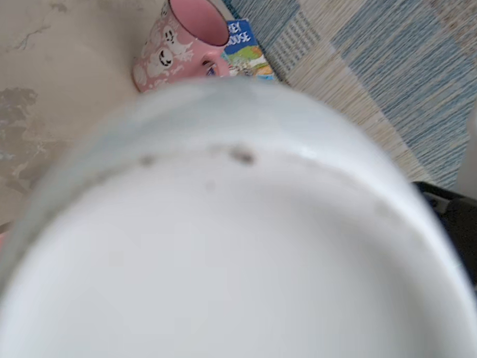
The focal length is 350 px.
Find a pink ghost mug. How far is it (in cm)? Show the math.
Pixel: (188, 38)
Edges: (146, 41), (227, 26)
Span in pixels = √((227 − 146)² + (41 − 26)²) = 82 px
True span ≈ 10.3 cm
Depth = focal length × true span ÷ span in pixels = 350 × 10.3 ÷ 82 = 44.0 cm
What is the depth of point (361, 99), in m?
0.67
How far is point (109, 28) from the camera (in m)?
0.51
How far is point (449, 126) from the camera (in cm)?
59.5
